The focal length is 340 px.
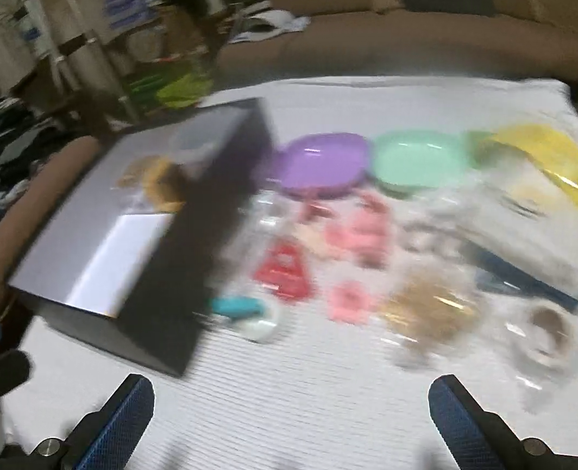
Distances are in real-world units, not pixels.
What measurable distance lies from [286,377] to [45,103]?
1.509 meters

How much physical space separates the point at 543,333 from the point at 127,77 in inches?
87.70

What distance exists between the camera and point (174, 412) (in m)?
0.268

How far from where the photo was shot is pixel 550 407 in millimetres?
178

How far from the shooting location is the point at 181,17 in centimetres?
160.1

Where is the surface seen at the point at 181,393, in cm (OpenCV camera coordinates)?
(-10.4, 14.9, 28.1)

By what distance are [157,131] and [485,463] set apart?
0.551m

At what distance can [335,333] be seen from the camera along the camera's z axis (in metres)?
0.285

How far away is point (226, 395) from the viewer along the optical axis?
0.269 m

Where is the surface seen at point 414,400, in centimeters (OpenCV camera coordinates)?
(9.9, 12.6, 22.5)

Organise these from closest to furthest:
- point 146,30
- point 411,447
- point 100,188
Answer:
1. point 411,447
2. point 100,188
3. point 146,30

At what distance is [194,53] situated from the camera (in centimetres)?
130.8

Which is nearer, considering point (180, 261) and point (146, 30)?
point (180, 261)

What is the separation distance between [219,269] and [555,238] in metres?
0.316

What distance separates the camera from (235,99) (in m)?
0.723

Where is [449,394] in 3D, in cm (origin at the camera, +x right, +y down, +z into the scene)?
(5.1, 4.9, 8.8)

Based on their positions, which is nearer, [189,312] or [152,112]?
[189,312]

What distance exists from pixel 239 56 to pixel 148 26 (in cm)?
85.1

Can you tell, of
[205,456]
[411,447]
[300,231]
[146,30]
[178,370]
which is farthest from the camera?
[146,30]

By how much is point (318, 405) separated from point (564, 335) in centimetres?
21.5

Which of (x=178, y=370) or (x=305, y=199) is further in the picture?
(x=305, y=199)

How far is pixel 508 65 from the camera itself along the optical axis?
797mm

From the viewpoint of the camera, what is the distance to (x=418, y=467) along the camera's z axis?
0.187 metres
